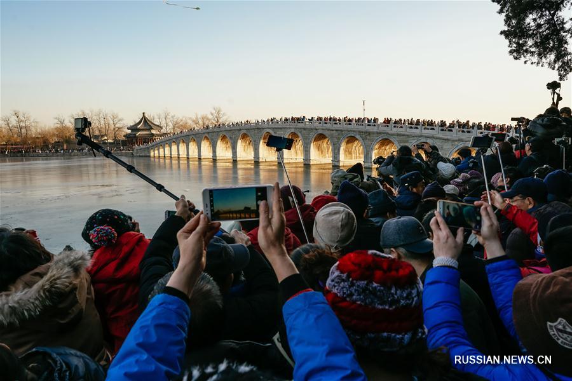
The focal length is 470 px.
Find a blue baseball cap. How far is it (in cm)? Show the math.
Pixel: (405, 235)
Opposite edges: (381, 228), (432, 243)
Size in the image = √((432 − 381)² + (243 − 228)²) = 53 px
True size ≈ 19.8 cm
Distance = focal length × true size ÷ size in the image = 470 × 19.8 ÷ 53 = 175.6 cm
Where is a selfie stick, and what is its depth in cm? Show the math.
Pixel: (121, 162)
Opposite edges: (75, 133), (178, 198)
Size in the image = √((178 − 75)² + (198 − 133)²) = 122 px
True size ≈ 66.1 cm
Distance = focal length × true size ÷ size in the image = 470 × 66.1 ÷ 122 = 254.6 cm
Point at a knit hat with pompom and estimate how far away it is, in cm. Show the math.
Pixel: (377, 301)
Opposite edges: (342, 256), (410, 344)
Size in the image = √((410 − 342)² + (344 − 256)²) = 111 px
True size ≈ 27.3 cm
Distance = focal length × true size ÷ size in the image = 470 × 27.3 ÷ 111 = 115.6 cm
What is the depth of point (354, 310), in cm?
115.6
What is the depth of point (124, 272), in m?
1.96
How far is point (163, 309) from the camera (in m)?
1.17
